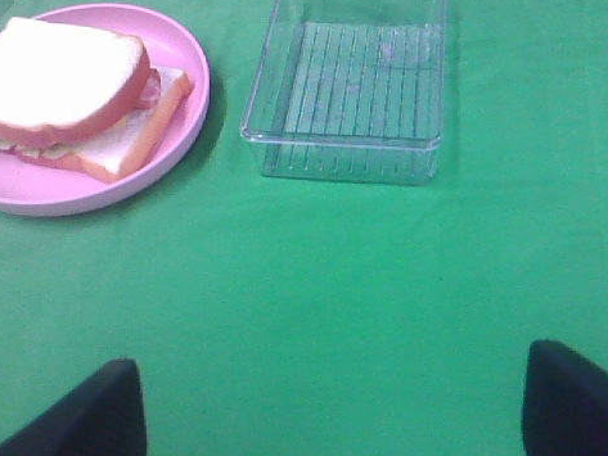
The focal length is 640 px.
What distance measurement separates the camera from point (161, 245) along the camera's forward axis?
43.2 cm

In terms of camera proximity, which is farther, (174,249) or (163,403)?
(174,249)

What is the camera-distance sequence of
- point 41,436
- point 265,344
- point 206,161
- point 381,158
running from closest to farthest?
1. point 41,436
2. point 265,344
3. point 381,158
4. point 206,161

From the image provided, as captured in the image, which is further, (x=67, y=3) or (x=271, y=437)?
(x=67, y=3)

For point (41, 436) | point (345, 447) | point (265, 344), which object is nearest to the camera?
point (41, 436)

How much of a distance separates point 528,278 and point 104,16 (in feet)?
1.294

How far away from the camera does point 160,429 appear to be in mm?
359

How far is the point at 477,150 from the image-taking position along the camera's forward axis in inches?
18.01

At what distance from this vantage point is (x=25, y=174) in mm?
473

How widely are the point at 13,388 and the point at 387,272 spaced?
0.761 ft

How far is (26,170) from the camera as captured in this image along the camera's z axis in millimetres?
475

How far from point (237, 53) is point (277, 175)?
0.465 ft

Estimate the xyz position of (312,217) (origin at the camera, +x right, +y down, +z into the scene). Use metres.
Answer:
(0.006, -0.007, 0.435)

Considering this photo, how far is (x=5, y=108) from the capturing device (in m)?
0.445

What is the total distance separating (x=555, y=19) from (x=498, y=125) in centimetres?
13.4

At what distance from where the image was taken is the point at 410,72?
1.673 ft

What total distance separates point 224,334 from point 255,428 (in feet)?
0.202

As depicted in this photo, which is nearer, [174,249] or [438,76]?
[174,249]

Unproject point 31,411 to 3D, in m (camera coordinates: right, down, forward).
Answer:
(-0.154, 0.104, 0.372)

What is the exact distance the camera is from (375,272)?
0.405 metres

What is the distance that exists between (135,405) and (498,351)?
0.291 meters

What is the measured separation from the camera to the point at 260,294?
1.323 ft

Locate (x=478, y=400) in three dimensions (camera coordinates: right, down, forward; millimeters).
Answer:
(96, 95, 352)
